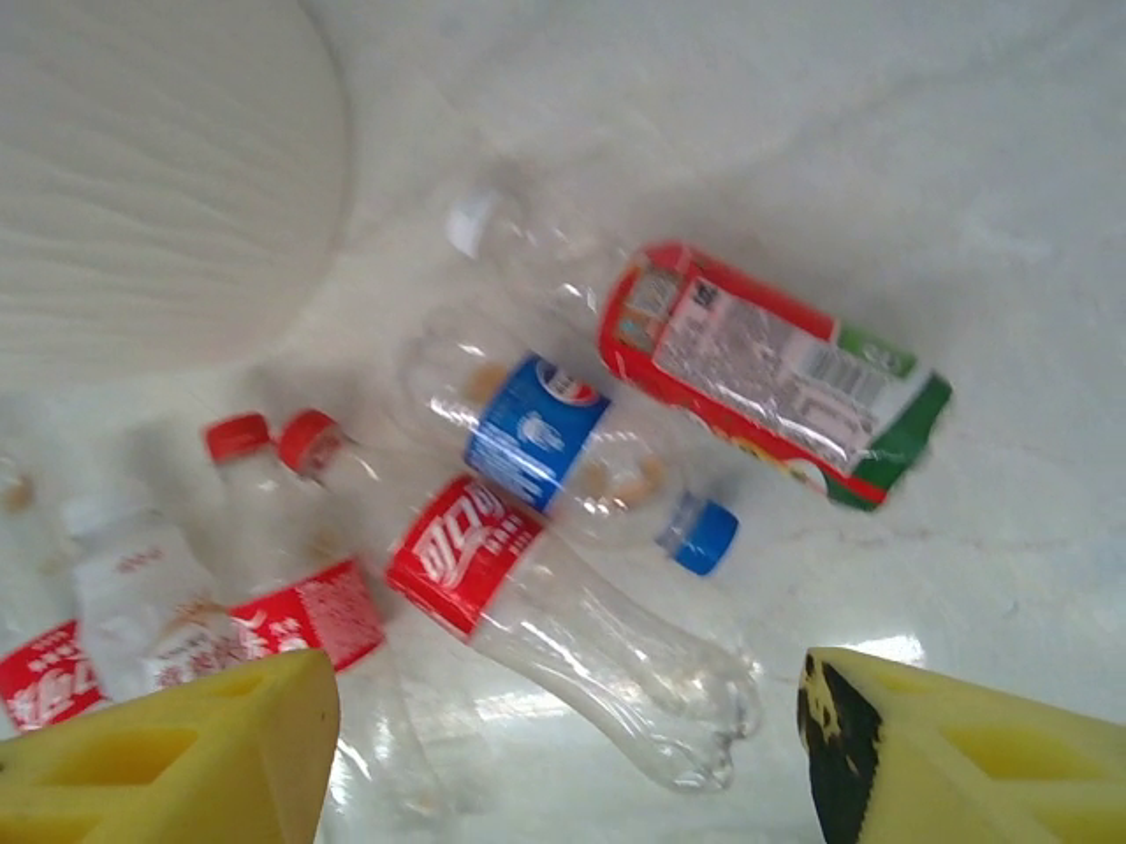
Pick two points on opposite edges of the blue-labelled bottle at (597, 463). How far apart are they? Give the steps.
Real size ≈ 17.9 cm
Opposite edges: (399, 356), (732, 536)
Size in the image = √((732 - 399)² + (536 - 356)²) = 379 px
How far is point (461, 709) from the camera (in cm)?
35.4
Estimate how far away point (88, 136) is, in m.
0.241
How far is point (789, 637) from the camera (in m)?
0.310
